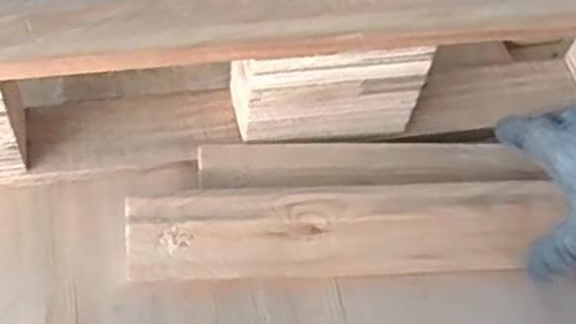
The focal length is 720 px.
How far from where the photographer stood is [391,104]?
1.666ft

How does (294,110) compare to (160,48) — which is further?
(294,110)

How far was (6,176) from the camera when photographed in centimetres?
48.3

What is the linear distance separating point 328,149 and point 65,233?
18.9 cm

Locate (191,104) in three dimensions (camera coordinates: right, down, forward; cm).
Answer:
(-7.1, -4.1, 53.6)

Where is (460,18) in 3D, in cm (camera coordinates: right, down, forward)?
(10.7, -8.8, 47.1)

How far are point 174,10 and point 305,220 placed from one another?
15.4 cm

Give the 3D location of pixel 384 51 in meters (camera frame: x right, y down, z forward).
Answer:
(0.060, -0.068, 0.466)

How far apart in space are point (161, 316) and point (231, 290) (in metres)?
0.049

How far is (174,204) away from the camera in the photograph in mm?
465

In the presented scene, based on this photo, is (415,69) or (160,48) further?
(415,69)

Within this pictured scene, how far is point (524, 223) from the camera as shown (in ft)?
1.619

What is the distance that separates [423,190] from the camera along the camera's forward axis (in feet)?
1.601

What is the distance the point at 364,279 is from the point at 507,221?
10.3cm

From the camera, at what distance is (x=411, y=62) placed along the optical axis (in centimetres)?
47.5

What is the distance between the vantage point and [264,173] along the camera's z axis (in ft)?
1.634

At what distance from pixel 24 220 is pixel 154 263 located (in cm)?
10.0

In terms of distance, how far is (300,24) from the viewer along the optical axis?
451 mm

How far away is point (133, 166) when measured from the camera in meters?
0.500

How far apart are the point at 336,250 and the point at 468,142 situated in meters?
0.132
